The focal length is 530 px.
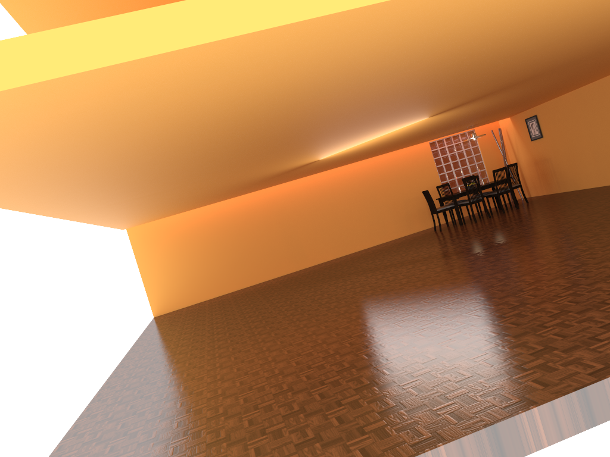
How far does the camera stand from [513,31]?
3.25m

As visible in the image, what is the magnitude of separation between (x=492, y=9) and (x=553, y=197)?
784cm

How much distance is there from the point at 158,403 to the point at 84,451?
2.23 ft

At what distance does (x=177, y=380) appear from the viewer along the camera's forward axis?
14.4 feet

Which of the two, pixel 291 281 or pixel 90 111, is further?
pixel 291 281

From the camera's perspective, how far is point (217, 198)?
351 inches

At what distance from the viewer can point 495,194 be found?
960cm

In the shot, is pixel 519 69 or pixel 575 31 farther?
pixel 519 69

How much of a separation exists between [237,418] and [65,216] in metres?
3.36

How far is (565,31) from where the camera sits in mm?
3738

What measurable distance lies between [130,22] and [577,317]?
2.74m

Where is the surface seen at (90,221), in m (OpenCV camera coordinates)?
(-2.67, -0.09, 6.59)

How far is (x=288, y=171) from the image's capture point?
26.0 feet

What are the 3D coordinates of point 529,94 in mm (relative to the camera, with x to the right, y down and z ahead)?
(3161, -1885, 7445)

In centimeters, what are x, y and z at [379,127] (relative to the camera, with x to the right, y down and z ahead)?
(83, -114, 591)

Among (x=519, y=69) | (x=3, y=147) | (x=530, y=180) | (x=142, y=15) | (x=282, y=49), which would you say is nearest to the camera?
(x=142, y=15)

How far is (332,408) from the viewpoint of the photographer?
2.76 m

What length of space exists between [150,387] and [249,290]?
519cm

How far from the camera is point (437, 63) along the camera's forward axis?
3507 mm

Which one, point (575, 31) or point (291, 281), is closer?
point (575, 31)

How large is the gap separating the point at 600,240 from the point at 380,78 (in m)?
2.85

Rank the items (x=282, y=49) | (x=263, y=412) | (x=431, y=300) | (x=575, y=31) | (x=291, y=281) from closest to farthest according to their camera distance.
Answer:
(x=282, y=49) < (x=263, y=412) < (x=575, y=31) < (x=431, y=300) < (x=291, y=281)

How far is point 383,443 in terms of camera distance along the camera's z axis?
86.8 inches
